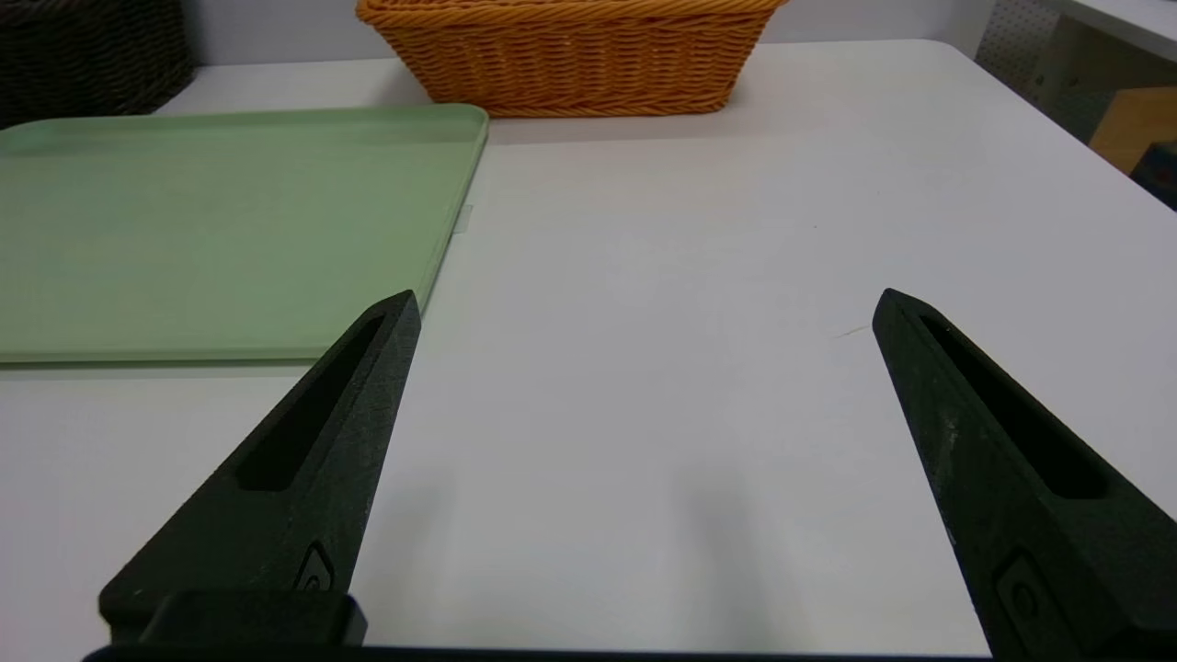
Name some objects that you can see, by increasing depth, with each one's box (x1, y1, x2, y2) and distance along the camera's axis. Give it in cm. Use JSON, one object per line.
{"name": "green tray", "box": [0, 105, 487, 363], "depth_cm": 34.8}
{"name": "orange wicker basket", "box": [357, 0, 786, 117], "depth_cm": 41.5}
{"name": "dark brown wicker basket", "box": [0, 0, 194, 129], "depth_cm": 42.7}

